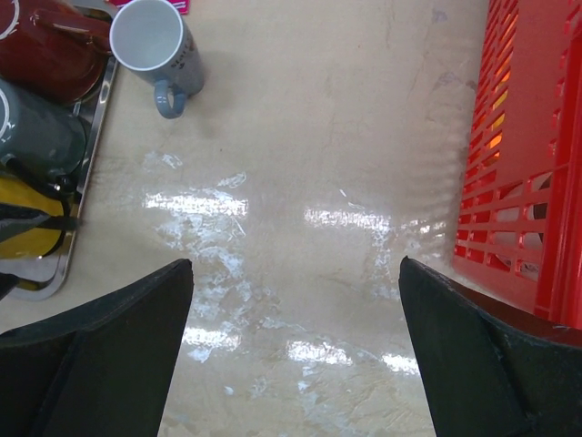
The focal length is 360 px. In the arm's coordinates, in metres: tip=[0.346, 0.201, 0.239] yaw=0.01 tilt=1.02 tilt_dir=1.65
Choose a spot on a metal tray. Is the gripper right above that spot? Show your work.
Metal tray: at (45, 272)
Going straight down, the gripper lands at: (323, 271)
Error right in the image ≈ -0.313 m
Error up in the image ≈ -0.001 m
Image right, in the arm's axes = (cos(yaw), sin(yaw)) = (cos(0.01), sin(0.01)) = (1.000, 0.010)
Image up, in the arm's axes = (-sin(yaw), cos(yaw)) = (-0.010, 1.000)
Move = error right × image right + error up × image up = -0.313 × (1.000, 0.010) + (-0.001) × (-0.010, 1.000) = (-0.313, -0.004) m
Target = tip + move = (0.346, 0.201) + (-0.313, -0.004) = (0.033, 0.197) m
Distance to move = √((-0.313)² + (-0.004)²) = 0.313 m
Lined up (within 0.02 m)? 0.313 ≥ 0.02, so no
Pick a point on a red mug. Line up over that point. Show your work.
Red mug: at (53, 47)
Going straight down, the gripper lands at: (323, 271)
Error right in the image ≈ -0.266 m
Error up in the image ≈ 0.224 m
Image right, in the arm's axes = (cos(yaw), sin(yaw)) = (cos(0.01), sin(0.01)) = (1.000, 0.010)
Image up, in the arm's axes = (-sin(yaw), cos(yaw)) = (-0.010, 1.000)
Move = error right × image right + error up × image up = -0.266 × (1.000, 0.010) + 0.224 × (-0.010, 1.000) = (-0.268, 0.221) m
Target = tip + move = (0.346, 0.201) + (-0.268, 0.221) = (0.078, 0.422) m
Distance to move = √((-0.268)² + 0.221²) = 0.347 m
Lined up before moving (within 0.02 m)? 0.347 ≥ 0.02, so no
